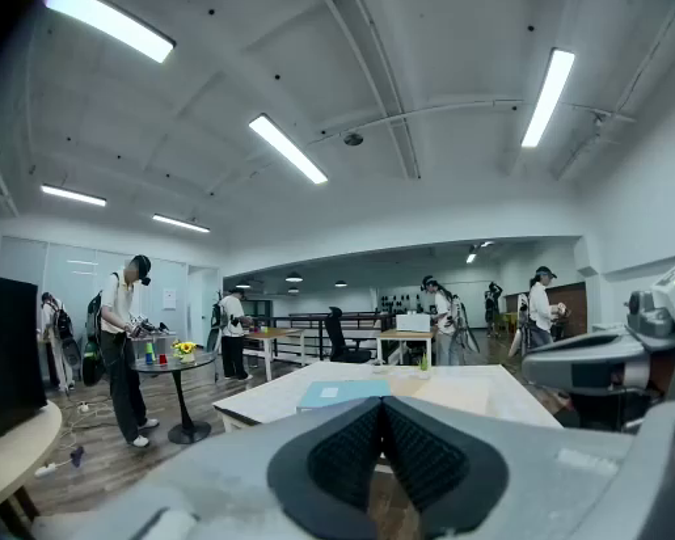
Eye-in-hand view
The z-distance from the camera to point (506, 146) is 206 cm.
Point (207, 218) has a depth from the camera of 493 cm.
The distance from the camera to point (517, 167) is 217 cm.
Taking depth into account, point (207, 218) and point (506, 146) are 643 cm apart.
Looking through the camera, point (227, 174) is about 359 cm away.
The straight-line distance between point (227, 174) and point (215, 392) is 369 cm.
Measured from the camera, point (561, 327) is 177 cm away.
From where the picture was taken, point (452, 329) is about 224 cm away.
